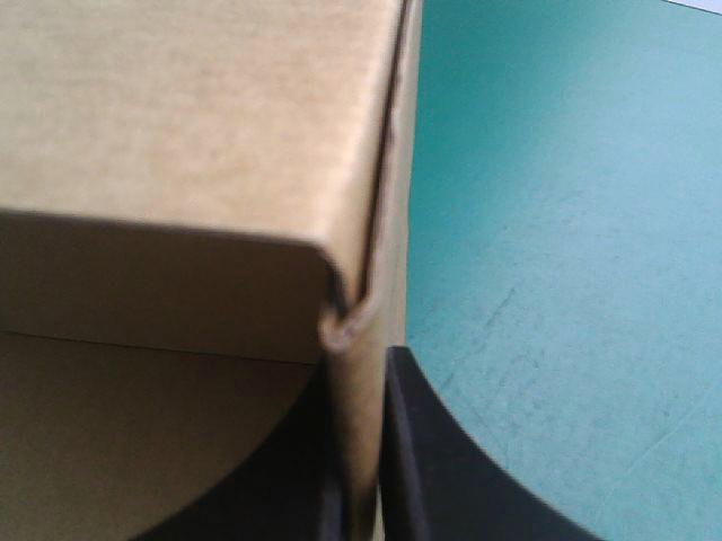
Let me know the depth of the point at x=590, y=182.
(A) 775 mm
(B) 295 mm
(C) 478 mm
B
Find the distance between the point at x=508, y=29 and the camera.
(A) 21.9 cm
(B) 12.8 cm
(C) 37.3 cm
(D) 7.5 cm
C
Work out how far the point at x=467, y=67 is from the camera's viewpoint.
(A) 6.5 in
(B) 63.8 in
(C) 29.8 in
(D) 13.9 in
D
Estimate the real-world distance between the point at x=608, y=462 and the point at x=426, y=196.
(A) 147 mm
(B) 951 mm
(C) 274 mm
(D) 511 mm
A
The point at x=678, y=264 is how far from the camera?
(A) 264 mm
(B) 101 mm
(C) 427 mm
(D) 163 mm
A
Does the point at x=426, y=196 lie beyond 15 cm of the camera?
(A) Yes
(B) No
A
